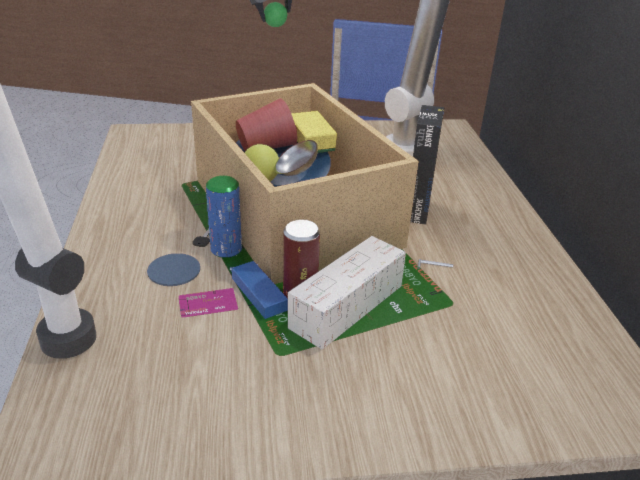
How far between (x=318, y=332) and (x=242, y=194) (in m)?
0.286

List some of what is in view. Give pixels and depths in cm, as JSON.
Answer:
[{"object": "can", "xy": [299, 253], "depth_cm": 90.0}, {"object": "sponge", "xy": [315, 130], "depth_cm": 117.9}]

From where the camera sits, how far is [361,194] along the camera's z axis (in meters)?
1.000

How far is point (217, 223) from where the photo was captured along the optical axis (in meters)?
1.026

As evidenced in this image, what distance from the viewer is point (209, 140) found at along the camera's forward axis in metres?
1.141

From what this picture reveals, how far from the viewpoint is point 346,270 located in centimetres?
93.6

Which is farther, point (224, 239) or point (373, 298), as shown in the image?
point (224, 239)

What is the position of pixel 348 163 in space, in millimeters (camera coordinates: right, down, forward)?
(55, -147, 1212)

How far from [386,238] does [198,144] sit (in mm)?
417

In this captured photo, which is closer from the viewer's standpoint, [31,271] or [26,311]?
[31,271]

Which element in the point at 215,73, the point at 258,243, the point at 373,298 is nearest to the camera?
the point at 373,298

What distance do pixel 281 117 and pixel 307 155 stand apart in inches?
4.02

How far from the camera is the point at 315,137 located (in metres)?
1.164

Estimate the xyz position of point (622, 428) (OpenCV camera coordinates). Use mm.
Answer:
(382, 238, 796)

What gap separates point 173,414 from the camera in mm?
790

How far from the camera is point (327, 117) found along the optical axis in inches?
49.11

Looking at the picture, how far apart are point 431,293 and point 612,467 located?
0.354 m

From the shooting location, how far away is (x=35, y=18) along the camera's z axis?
3756 mm
